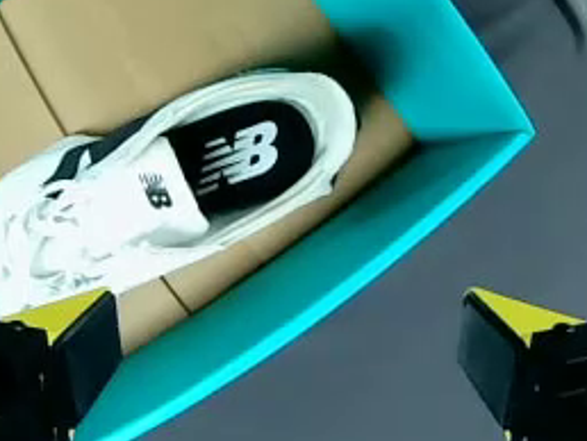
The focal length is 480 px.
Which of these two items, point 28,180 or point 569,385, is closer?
point 569,385

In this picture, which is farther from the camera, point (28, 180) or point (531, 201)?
point (531, 201)

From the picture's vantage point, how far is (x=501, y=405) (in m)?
0.091

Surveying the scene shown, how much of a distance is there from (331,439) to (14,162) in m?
0.329

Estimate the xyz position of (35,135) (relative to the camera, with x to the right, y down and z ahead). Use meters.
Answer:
(-0.189, -0.055, 0.310)

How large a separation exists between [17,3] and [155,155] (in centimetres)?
20.0

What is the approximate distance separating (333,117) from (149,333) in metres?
0.211

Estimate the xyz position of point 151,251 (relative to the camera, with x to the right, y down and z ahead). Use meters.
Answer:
(-0.071, 0.017, 0.236)

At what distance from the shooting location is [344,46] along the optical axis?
33.6 cm

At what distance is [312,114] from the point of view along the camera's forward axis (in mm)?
252

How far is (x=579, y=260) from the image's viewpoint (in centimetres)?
39.3

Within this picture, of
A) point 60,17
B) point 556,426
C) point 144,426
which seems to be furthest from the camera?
point 60,17

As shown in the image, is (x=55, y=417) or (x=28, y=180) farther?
(x=28, y=180)

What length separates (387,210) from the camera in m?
0.271

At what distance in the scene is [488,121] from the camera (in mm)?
246

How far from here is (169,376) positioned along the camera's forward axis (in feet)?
0.801

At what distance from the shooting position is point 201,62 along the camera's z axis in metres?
0.323

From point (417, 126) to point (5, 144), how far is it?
305 mm

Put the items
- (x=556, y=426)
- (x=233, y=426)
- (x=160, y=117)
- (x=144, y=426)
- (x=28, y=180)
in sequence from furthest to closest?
(x=233, y=426) → (x=28, y=180) → (x=160, y=117) → (x=144, y=426) → (x=556, y=426)

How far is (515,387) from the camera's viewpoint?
0.085 meters

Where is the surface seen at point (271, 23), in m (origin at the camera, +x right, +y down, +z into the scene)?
(-0.016, -0.143, 0.327)

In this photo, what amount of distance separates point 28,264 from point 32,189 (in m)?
0.046
